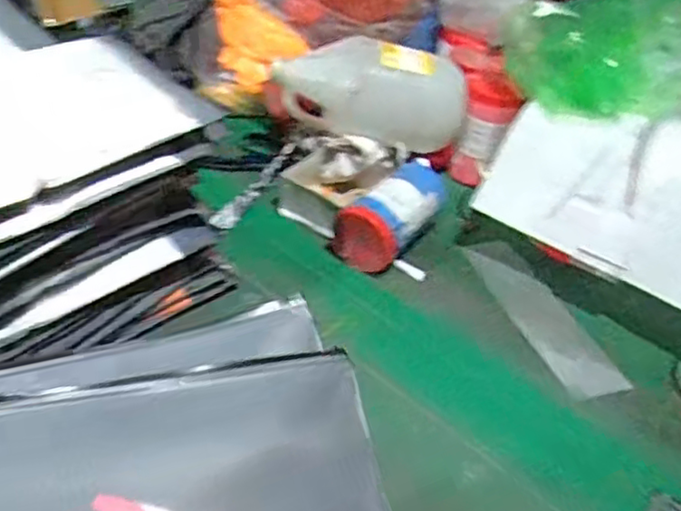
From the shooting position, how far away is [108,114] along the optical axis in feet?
2.387

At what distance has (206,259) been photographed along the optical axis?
2.806ft

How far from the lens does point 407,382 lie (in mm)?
811

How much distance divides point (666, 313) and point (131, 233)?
0.653 metres

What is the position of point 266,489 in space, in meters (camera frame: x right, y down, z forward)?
(-0.036, 0.114, 0.324)

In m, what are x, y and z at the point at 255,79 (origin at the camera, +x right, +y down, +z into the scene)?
(-0.150, -0.312, 1.174)

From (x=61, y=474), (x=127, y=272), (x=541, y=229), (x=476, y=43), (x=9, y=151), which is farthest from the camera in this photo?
(x=476, y=43)

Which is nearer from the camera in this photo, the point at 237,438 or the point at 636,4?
the point at 237,438

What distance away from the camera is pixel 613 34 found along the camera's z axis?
982 mm

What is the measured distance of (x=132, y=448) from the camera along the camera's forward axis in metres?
0.314

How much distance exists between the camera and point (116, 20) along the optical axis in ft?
3.995

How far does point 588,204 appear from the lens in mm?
884

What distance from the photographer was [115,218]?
721 mm

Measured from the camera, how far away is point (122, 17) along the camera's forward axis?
1217mm

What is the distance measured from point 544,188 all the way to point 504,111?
0.136 meters

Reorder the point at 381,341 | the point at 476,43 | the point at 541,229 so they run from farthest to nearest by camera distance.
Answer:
the point at 476,43
the point at 541,229
the point at 381,341

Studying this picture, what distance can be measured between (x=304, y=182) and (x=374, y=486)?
0.727m

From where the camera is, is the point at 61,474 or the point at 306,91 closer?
the point at 61,474

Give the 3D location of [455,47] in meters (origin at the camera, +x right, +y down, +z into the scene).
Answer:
(0.197, -0.359, 1.161)

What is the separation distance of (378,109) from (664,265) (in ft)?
1.438

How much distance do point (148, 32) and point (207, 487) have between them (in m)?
1.092

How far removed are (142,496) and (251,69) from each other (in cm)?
97.9
